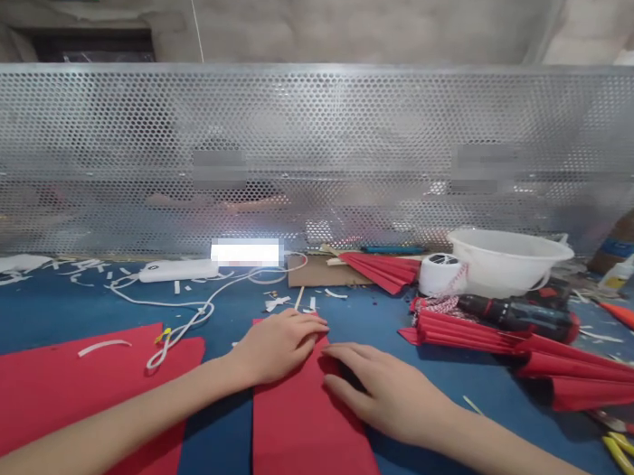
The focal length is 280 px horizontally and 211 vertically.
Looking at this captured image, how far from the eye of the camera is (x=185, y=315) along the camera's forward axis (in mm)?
456

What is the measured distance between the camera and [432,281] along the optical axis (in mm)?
508

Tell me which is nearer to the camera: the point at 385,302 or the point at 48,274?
the point at 385,302

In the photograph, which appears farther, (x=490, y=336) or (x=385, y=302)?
(x=385, y=302)

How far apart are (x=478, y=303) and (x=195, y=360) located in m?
0.431

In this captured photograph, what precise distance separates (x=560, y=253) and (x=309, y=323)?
1.412ft

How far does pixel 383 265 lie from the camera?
0.573 meters

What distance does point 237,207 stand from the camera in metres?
1.098

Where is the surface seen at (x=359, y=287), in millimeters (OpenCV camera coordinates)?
(81, 130, 553)

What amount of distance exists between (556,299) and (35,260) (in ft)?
3.501

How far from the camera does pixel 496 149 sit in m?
1.529

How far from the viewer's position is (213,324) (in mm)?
433

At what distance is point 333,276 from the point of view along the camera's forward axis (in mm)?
578

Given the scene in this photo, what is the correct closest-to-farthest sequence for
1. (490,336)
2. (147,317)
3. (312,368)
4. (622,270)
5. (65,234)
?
(312,368) < (490,336) < (147,317) < (622,270) < (65,234)

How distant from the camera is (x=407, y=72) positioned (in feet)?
6.101

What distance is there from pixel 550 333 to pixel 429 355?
17.1 cm

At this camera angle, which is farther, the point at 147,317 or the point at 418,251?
the point at 418,251

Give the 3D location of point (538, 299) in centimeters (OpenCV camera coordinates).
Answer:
(35.3, 13.2, 47.2)

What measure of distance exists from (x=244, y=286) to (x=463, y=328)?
37.4cm

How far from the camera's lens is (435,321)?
0.419m

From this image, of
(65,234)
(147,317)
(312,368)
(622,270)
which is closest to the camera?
(312,368)

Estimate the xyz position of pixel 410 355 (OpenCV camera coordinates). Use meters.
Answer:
(0.124, 0.211, 0.383)

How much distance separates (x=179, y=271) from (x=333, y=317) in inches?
13.82
